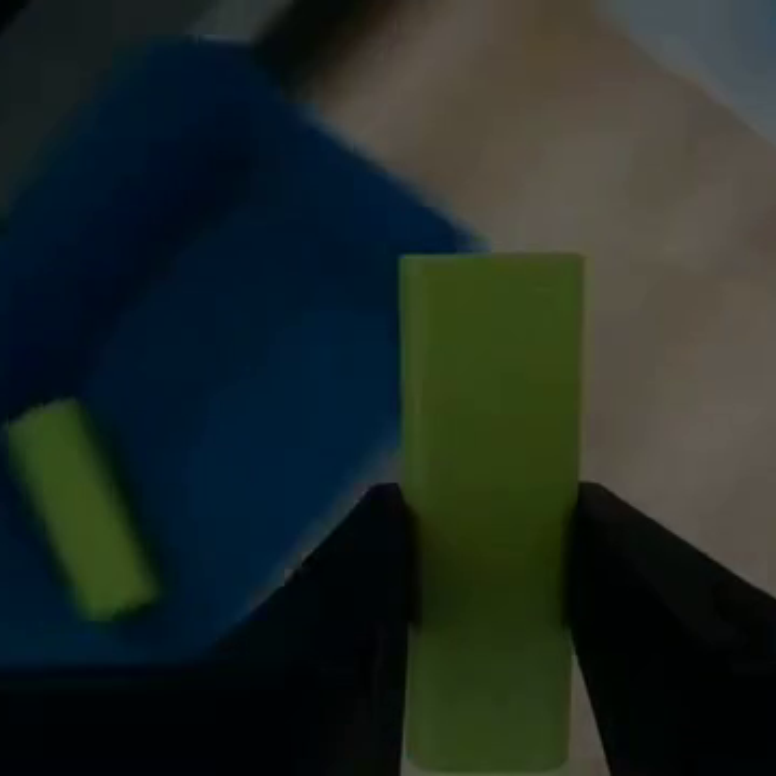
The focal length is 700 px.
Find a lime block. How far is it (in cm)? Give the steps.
Position in the image: (488, 475)
Edges: (412, 515), (570, 515)
Size in pixels = 570 - 412 = 158 px
Physical size ≈ 2.0 cm
Depth = focal length * physical size / size in pixels = 700 * 2.0 / 158 = 8.9 cm
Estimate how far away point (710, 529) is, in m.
0.232
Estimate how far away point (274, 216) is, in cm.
25.6
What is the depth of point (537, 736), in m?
0.095
